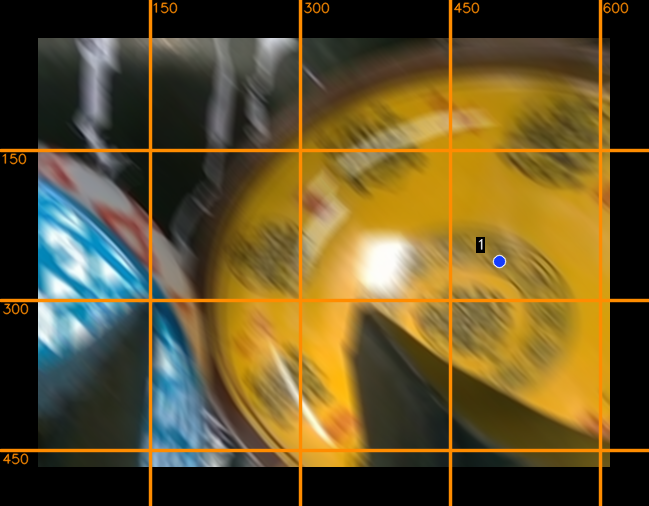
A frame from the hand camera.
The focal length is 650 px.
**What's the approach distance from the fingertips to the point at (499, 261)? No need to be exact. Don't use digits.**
two centimetres

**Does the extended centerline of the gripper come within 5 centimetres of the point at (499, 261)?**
no

